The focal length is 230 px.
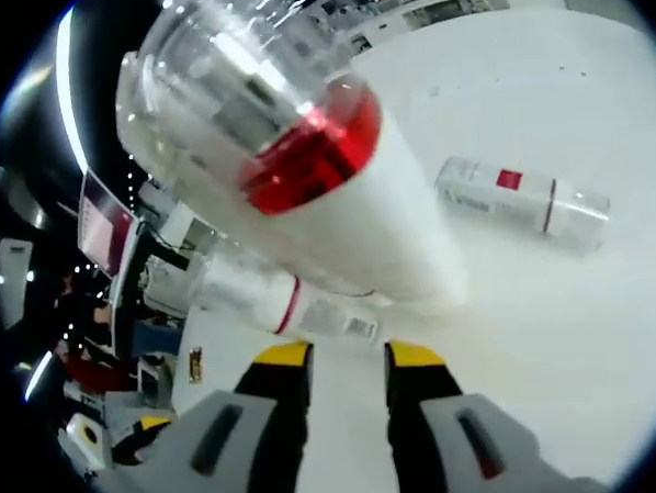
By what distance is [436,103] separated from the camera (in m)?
0.220

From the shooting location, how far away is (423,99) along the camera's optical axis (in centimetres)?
24.0

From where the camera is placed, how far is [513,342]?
0.088 metres

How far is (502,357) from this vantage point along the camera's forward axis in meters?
0.088

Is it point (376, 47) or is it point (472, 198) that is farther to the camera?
point (376, 47)

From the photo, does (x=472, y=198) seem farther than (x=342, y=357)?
No

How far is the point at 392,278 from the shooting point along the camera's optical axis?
0.262 ft

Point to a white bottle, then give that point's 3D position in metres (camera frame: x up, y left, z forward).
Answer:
(363, 219), at (0.007, -0.008, 0.054)

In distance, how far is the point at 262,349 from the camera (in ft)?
0.718

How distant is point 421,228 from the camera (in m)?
0.065

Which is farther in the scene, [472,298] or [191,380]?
[191,380]

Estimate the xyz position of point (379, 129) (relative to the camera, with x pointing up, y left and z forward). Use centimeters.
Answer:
(2.5, -1.1, 4.4)

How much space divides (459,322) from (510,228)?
0.070 metres

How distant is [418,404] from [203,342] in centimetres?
37.0

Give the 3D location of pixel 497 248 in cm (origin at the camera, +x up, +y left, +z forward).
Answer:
(-0.2, -10.8, 11.8)

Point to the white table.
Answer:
[570, 346]

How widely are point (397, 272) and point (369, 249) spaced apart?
0.77 inches

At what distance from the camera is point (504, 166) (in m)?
0.134

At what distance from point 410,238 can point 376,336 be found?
105 mm

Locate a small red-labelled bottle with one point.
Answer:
(522, 197)
